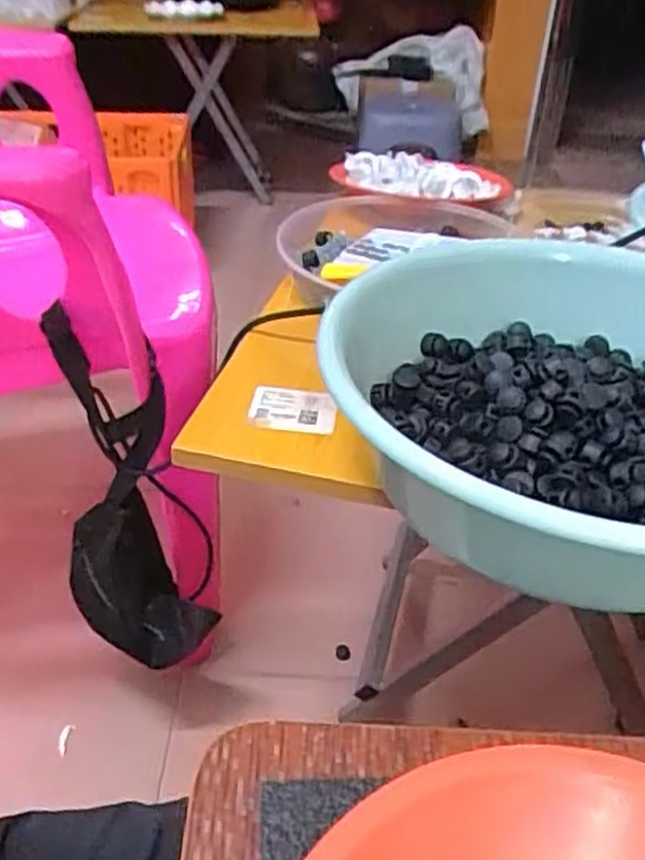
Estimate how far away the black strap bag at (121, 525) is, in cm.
80.7
